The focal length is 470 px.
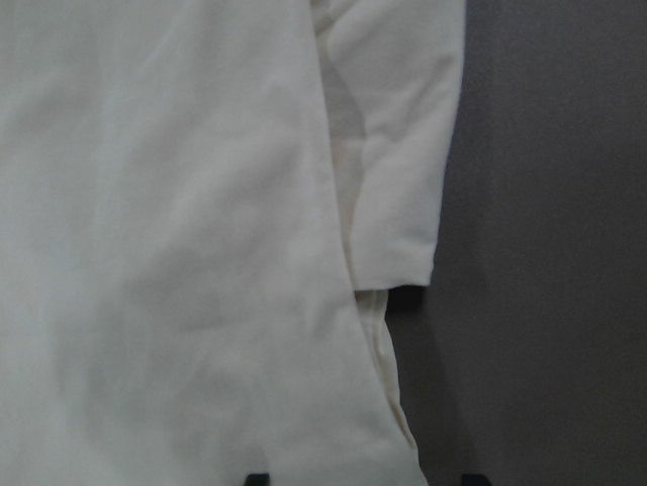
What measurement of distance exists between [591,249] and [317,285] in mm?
90

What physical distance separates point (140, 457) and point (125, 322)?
4.9 centimetres

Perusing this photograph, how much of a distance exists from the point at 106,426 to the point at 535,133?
180mm

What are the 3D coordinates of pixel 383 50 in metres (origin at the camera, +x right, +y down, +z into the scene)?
(0.019, -0.063, 0.154)

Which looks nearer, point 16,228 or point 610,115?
point 610,115

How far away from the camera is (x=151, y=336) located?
0.17m

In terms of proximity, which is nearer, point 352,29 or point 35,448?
point 352,29

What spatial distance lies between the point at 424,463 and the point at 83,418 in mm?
123

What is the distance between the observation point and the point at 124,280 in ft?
0.54

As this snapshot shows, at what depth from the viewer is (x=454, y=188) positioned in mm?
156

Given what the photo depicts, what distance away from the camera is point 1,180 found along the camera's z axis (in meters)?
0.18

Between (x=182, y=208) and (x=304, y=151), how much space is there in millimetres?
48

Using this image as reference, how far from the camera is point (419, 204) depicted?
156 millimetres

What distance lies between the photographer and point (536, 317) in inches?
6.05

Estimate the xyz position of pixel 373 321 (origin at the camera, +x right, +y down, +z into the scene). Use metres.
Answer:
(0.016, 0.027, 0.158)

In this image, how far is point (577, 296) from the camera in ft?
0.50

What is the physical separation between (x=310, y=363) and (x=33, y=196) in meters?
0.12

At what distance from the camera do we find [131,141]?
167 mm

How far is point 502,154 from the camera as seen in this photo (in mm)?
153

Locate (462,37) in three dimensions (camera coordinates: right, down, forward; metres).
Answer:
(0.044, -0.065, 0.149)
